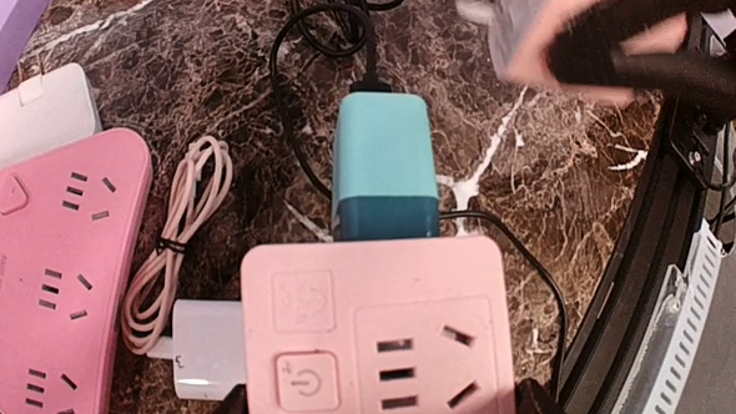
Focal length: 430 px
1. If the gripper kept going straight, would its path pass the pink power strip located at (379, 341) more than 0.013 m away? (Y/N)
Y
2. To get the pink power strip to the teal plug, which way does it have to go in the frame: down or up?
up
